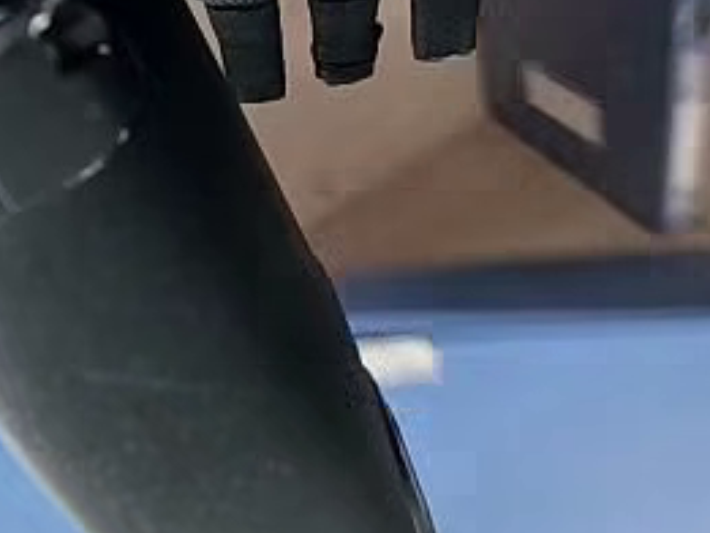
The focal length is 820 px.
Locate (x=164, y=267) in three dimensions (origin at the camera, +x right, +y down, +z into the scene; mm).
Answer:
(-15, 0, 63)

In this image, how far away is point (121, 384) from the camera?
66 millimetres

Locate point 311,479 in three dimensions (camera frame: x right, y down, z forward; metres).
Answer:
(-0.004, 0.019, 0.079)

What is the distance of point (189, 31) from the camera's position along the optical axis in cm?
6.3

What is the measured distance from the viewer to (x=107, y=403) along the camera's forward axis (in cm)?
6.7

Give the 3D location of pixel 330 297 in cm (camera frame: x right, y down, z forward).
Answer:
(-0.3, 0.3, 7.9)

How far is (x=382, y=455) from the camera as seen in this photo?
0.086 metres

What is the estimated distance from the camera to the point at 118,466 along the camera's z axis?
2.79 inches

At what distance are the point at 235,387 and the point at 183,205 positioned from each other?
0.017 metres

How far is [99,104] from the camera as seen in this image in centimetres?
5.5

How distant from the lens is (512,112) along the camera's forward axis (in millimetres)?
761

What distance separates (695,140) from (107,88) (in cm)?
61.5

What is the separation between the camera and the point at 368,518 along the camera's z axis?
0.280 feet

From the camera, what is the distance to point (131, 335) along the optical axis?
2.53 inches

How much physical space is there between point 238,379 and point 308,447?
1.1cm
